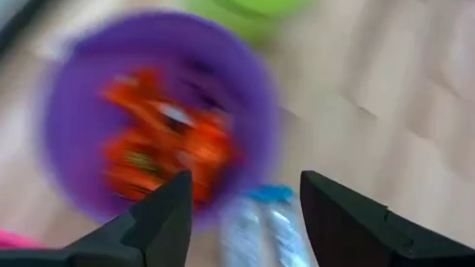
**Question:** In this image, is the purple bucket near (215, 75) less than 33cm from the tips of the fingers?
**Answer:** yes

